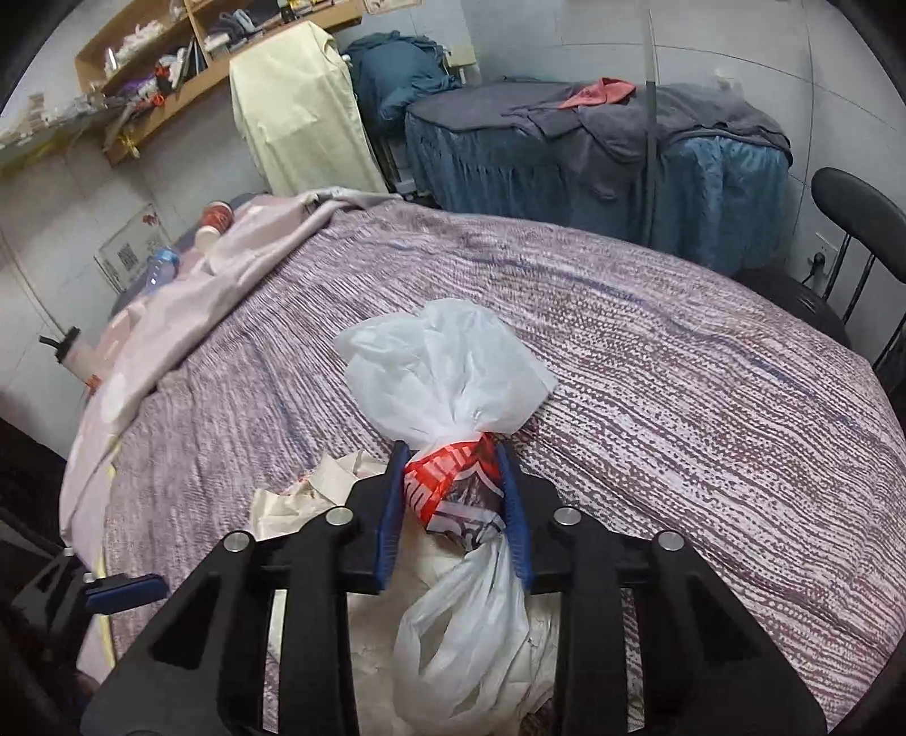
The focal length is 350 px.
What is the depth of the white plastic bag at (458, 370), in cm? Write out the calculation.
Physical size ≈ 7.0 cm
Edges: (354, 400), (531, 351)
Size in pixels = √((531 − 354)² + (400 − 351)²) = 184 px
Depth = focal length × physical size / size in pixels = 350 × 7.0 / 184 = 13.3 cm
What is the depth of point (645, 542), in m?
0.07
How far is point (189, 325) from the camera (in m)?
0.33
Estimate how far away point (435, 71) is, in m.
1.58
